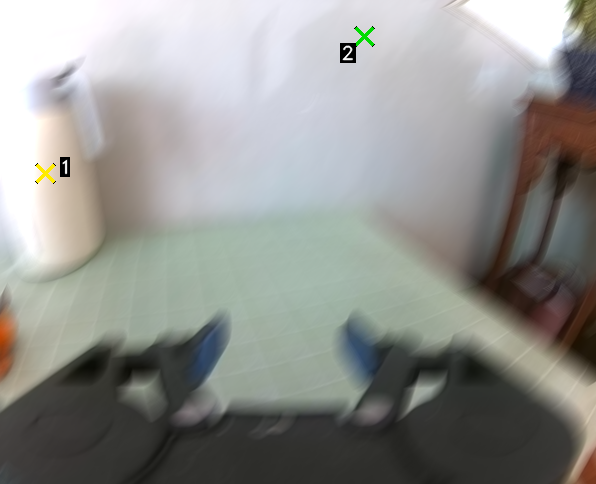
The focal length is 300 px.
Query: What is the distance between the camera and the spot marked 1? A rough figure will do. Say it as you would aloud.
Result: two hundred sixty-eight millimetres
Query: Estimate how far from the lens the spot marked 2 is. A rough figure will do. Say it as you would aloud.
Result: four hundred sixty-four millimetres
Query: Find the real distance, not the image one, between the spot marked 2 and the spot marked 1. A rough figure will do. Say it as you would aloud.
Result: five hundred sixty millimetres
